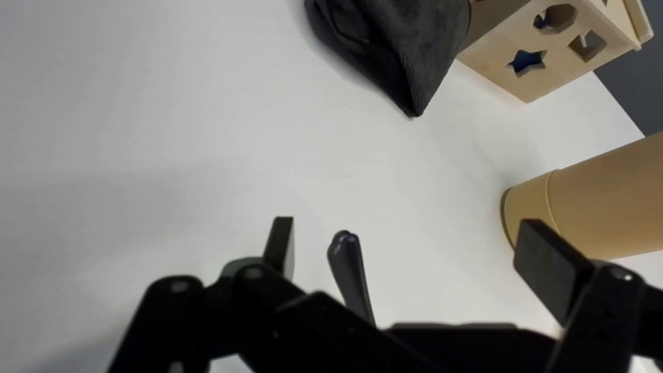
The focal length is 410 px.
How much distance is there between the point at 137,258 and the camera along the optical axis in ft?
0.68

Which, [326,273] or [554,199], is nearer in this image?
[326,273]

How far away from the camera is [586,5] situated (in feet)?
1.26

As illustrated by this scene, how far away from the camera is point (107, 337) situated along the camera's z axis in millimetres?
187

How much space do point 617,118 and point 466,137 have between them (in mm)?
449

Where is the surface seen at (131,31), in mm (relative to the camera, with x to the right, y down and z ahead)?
(-120, -93, 247)

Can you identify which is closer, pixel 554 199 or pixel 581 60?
pixel 554 199

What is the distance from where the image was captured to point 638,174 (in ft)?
1.04

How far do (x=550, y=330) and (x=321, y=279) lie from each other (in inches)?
10.08

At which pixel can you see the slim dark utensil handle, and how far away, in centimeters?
[352, 277], 17.3 centimeters

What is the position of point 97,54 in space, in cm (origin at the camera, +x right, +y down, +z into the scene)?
(-13.1, -7.4, 23.0)

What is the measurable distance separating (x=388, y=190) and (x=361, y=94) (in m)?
0.09

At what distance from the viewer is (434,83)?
1.221ft

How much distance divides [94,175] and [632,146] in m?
0.38

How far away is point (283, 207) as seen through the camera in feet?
0.87

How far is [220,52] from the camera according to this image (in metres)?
0.28

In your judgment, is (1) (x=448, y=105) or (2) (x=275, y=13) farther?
(1) (x=448, y=105)

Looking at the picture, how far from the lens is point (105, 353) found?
0.18 m
